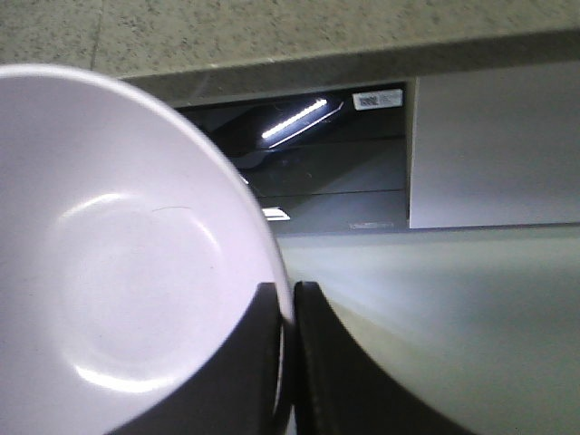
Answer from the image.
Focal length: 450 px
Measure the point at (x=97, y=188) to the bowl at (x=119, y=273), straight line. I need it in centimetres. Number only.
3.0

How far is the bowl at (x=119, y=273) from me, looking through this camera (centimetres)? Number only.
15.8

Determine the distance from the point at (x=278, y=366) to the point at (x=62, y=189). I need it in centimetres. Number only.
10.0

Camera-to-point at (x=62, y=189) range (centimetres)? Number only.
15.0

